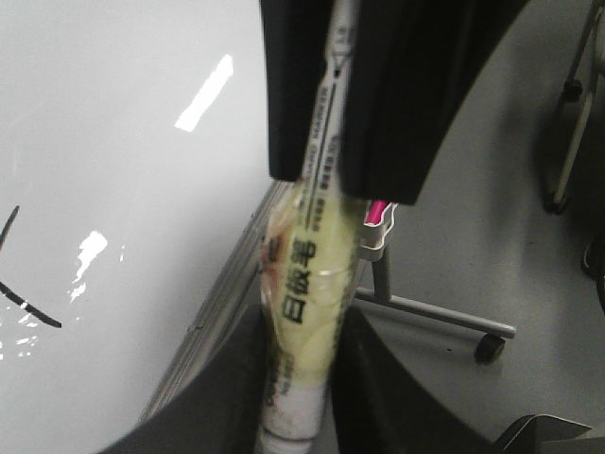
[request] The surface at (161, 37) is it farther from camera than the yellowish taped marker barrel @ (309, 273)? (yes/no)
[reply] yes
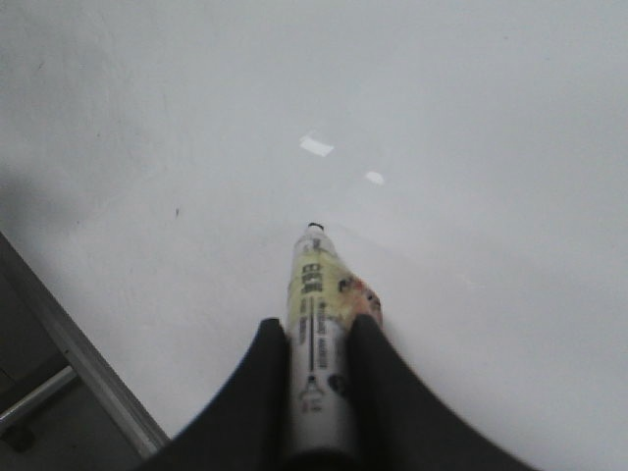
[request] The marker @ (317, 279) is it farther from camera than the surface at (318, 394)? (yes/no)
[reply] yes
